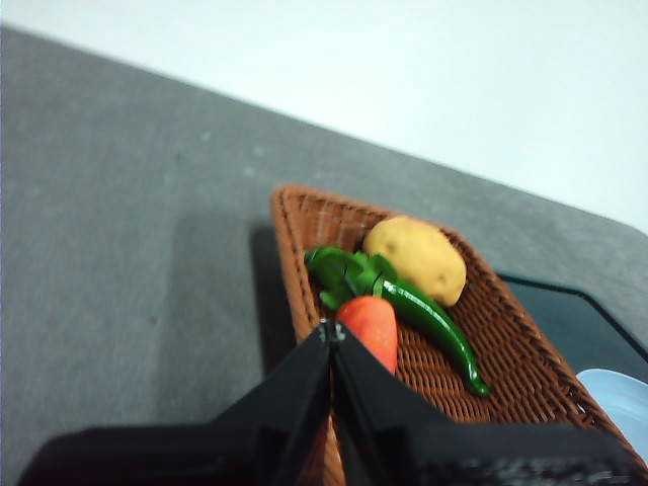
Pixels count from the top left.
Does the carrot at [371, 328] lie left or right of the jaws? Right
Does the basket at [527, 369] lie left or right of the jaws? Right
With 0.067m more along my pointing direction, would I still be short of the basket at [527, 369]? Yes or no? Yes
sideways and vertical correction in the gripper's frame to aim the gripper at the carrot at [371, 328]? 1in to the right, then 3in down
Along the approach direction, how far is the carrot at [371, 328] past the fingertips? 5in
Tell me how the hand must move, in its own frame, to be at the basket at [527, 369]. 5in to the right, then 5in down, then 6in forward
